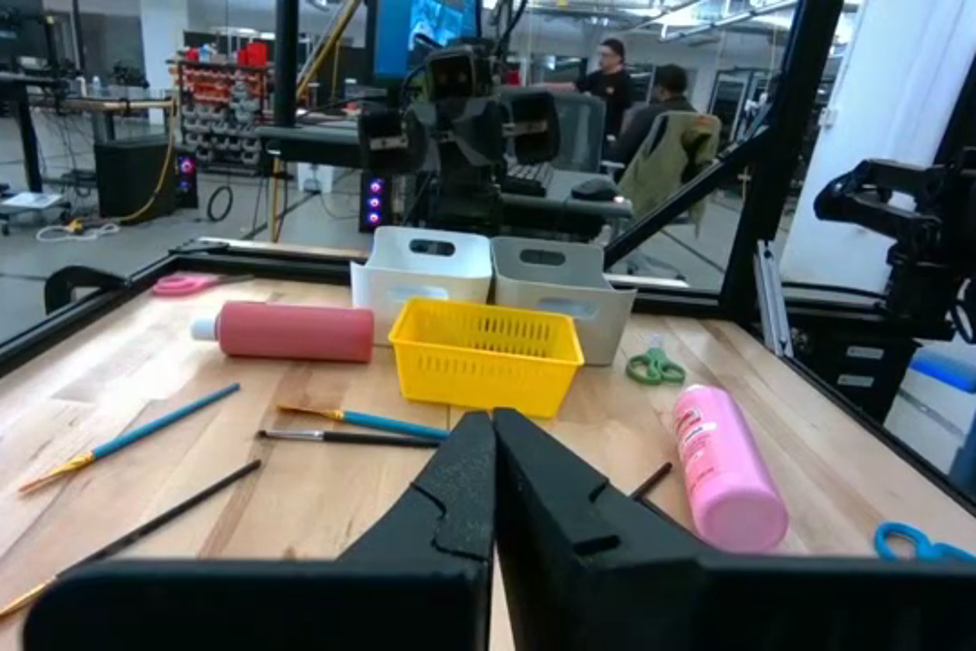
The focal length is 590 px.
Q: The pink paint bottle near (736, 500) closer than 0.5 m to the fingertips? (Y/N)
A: Y.
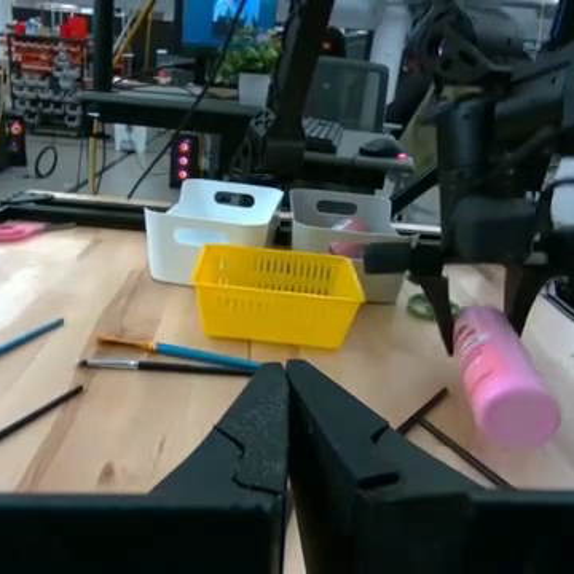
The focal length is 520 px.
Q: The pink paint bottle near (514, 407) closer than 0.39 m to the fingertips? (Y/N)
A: Y.
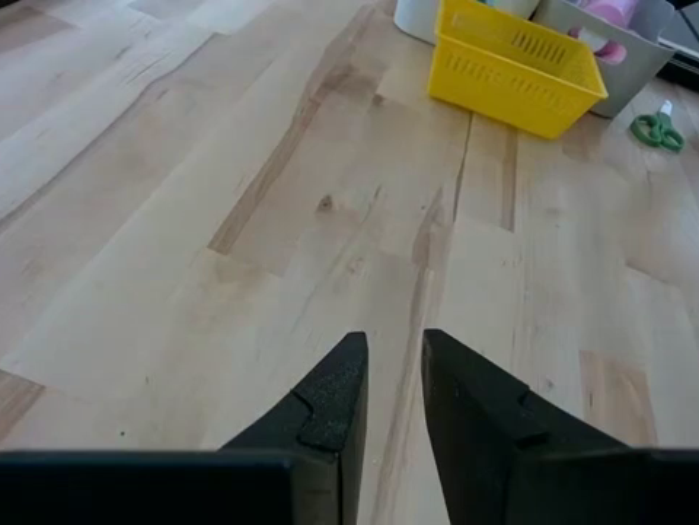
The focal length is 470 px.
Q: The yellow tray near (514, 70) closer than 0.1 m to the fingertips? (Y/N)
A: N.
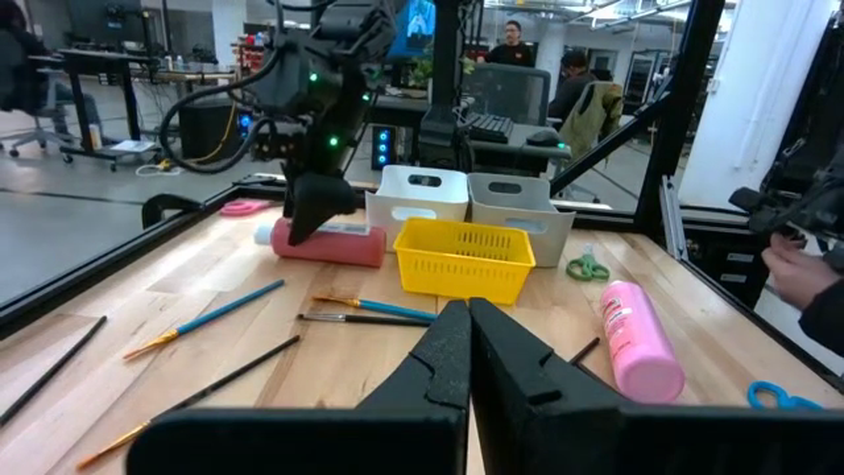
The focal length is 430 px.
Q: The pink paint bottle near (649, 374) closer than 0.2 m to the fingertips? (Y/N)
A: N.
